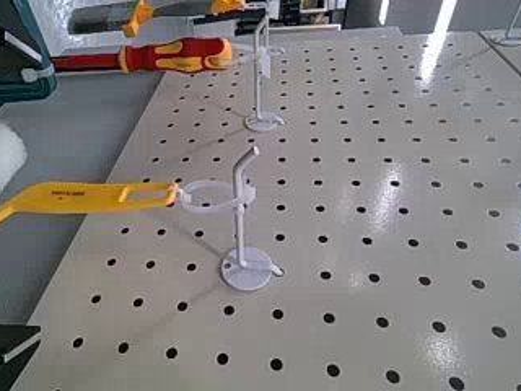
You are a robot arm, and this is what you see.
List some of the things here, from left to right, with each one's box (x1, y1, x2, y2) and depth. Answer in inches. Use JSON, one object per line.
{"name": "orange gray hand tool", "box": [52, 37, 233, 73], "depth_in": 11.7}
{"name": "white metal hook", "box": [221, 147, 283, 292], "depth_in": 9.0}
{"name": "white metal hook", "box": [244, 15, 285, 132], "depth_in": 13.8}

